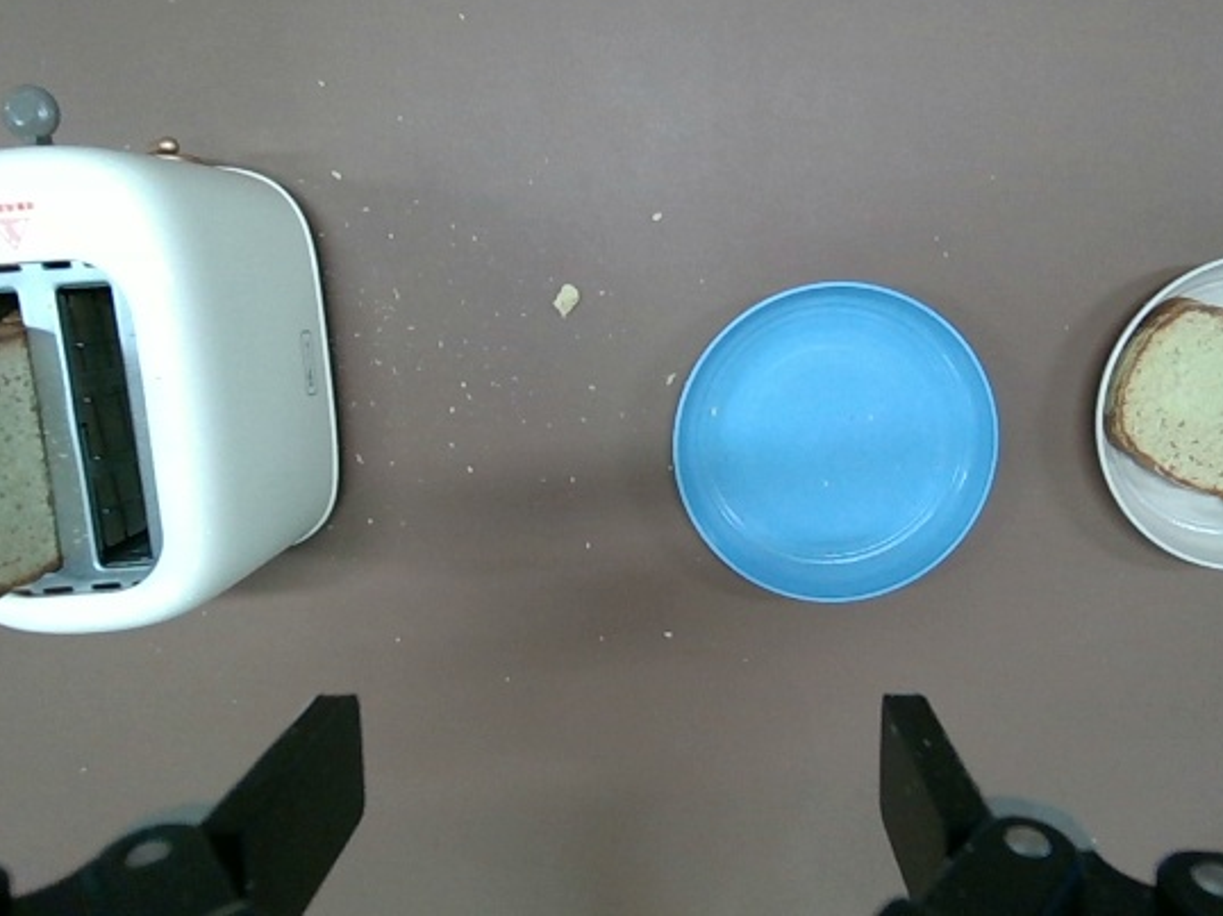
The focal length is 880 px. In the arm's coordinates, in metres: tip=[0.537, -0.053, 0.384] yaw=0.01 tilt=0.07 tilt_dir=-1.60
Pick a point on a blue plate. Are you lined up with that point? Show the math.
Blue plate: at (837, 414)
Going straight down, the gripper lands at: (665, 383)
Gap right in the image ≈ 0.107 m
Gap up in the image ≈ -0.022 m
Image right, in the arm's axes = (cos(yaw), sin(yaw)) = (cos(0.01), sin(0.01)) = (1.000, 0.010)
Image up, in the arm's axes = (-sin(yaw), cos(yaw)) = (-0.010, 1.000)
Move = gap right · image right + gap up · image up = 0.107 · (1.000, 0.010) + (-0.022) · (-0.010, 1.000) = (0.107, -0.021) m
Target = tip + move = (0.537, -0.053) + (0.107, -0.021) = (0.644, -0.074) m
Distance to move = √(0.107² + (-0.021)²) = 0.109 m
Lined up (within 0.02 m)? 0.109 ≥ 0.02, so no
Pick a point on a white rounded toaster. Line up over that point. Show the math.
White rounded toaster: at (160, 273)
Going straight down, the gripper lands at: (665, 383)
Gap right in the image ≈ -0.216 m
Gap up in the image ≈ 0.079 m
Image right, in the arm's axes = (cos(yaw), sin(yaw)) = (cos(0.01), sin(0.01)) = (1.000, 0.010)
Image up, in the arm's axes = (-sin(yaw), cos(yaw)) = (-0.010, 1.000)
Move = gap right · image right + gap up · image up = -0.216 · (1.000, 0.010) + 0.079 · (-0.010, 1.000) = (-0.217, 0.077) m
Target = tip + move = (0.537, -0.053) + (-0.217, 0.077) = (0.320, 0.024) m
Distance to move = √((-0.217)² + 0.077²) = 0.230 m
Lined up before the move (within 0.02 m)? 0.230 ≥ 0.02, so no
